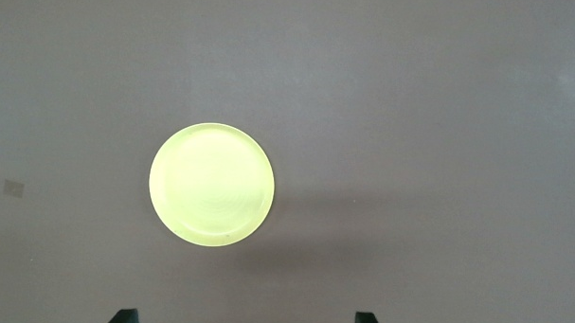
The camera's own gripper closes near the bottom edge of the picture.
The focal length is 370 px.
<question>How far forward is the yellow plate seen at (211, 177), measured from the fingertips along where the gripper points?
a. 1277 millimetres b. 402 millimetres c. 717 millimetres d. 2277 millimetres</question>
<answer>b.</answer>
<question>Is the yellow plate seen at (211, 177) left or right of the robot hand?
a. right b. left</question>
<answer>b.</answer>
